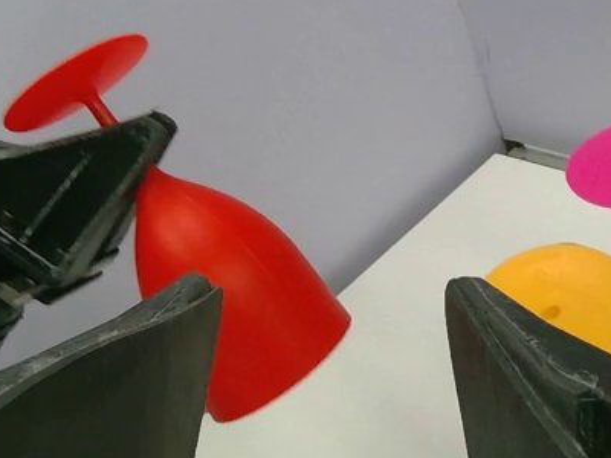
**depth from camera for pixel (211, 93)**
About 0.714 metres.

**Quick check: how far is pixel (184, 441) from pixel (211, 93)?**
About 0.633 metres.

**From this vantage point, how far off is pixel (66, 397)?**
About 0.076 metres.

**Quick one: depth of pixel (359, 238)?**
About 0.908 metres.

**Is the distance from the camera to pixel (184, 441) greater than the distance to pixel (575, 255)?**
No.

